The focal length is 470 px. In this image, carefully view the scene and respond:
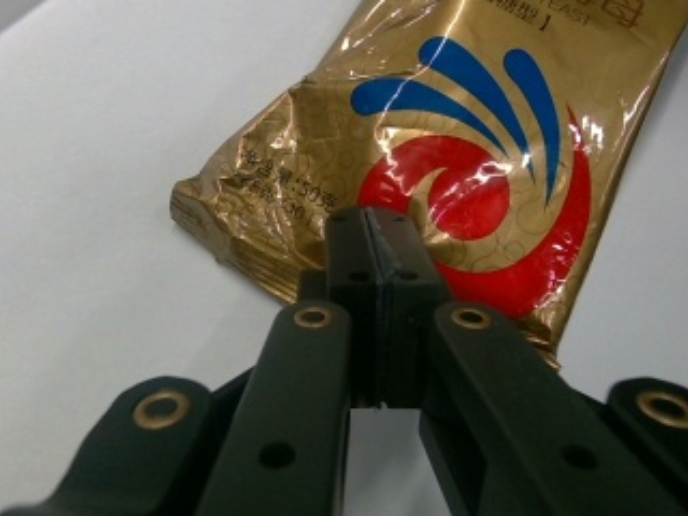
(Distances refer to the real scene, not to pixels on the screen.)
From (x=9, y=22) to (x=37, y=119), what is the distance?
0.151 feet

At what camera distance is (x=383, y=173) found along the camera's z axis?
0.095 m

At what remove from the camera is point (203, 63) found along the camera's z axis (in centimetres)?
14.6

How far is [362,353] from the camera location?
0.079 meters

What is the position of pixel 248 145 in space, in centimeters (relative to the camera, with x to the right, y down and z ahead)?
(-2.1, -2.5, 10.1)

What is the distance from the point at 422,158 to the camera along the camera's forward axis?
9.5cm

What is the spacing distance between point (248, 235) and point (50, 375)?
0.183ft

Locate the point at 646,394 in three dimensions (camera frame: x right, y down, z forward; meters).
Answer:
(0.039, 0.018, 0.061)

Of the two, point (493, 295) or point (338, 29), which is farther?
point (338, 29)

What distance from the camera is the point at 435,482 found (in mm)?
97

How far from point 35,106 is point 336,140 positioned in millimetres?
101

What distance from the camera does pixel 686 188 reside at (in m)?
0.134

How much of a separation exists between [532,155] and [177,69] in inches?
4.32

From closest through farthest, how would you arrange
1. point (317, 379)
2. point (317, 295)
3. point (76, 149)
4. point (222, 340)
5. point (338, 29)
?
point (317, 379) → point (317, 295) → point (222, 340) → point (76, 149) → point (338, 29)

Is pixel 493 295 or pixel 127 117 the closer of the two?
pixel 493 295

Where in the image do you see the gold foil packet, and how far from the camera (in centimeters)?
(459, 162), 9.5 centimeters

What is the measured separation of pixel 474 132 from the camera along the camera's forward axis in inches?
3.77

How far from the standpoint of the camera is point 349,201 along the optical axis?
0.097 meters
